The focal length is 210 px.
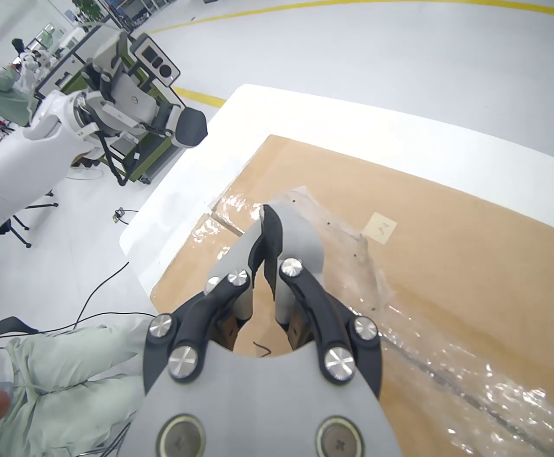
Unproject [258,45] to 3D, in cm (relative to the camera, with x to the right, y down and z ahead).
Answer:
(-10.5, -173.2, 195.6)

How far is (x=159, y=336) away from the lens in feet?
0.211

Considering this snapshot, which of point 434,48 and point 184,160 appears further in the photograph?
point 434,48

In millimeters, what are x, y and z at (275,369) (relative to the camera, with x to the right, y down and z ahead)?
(2, 42, 56)

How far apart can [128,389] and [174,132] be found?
758 mm

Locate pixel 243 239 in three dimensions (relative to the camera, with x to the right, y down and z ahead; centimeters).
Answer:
(-1.3, 1.0, 10.7)

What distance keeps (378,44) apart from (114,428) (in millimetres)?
2357

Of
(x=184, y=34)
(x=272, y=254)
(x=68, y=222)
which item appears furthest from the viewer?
(x=184, y=34)

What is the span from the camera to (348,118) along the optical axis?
0.419 m

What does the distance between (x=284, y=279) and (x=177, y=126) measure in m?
0.282

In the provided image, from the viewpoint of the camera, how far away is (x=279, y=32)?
192.8cm

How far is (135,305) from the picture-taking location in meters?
1.211

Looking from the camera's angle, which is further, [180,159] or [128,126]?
[180,159]

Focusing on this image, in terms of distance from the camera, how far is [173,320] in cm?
6.9

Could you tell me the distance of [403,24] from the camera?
1341 mm

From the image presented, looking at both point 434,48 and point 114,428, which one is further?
point 434,48

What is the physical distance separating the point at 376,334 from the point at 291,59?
211.2 centimetres

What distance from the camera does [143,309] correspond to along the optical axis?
1176mm

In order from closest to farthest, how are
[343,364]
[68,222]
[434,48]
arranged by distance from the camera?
[343,364], [434,48], [68,222]

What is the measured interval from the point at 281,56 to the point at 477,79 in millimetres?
1438

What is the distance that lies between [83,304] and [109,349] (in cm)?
114.9

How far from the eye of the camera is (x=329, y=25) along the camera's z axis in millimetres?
1675

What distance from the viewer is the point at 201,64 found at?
87.79 inches
